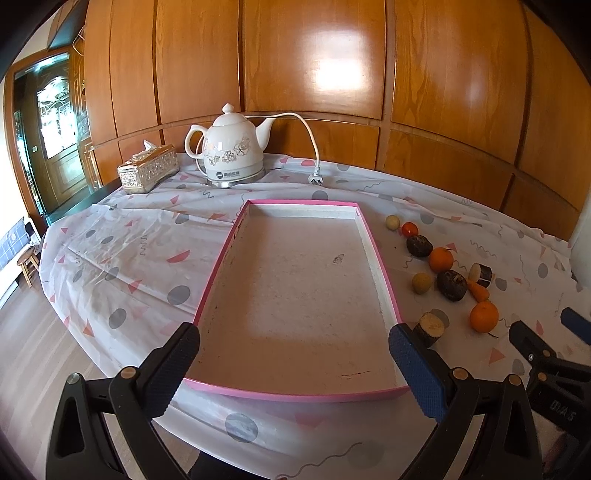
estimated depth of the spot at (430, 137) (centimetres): 41.6
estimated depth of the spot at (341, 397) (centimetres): 14.1
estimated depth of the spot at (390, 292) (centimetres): 21.3
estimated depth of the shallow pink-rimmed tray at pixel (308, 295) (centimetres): 24.8
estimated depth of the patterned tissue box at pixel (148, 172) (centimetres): 50.5
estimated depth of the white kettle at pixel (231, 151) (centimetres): 44.6
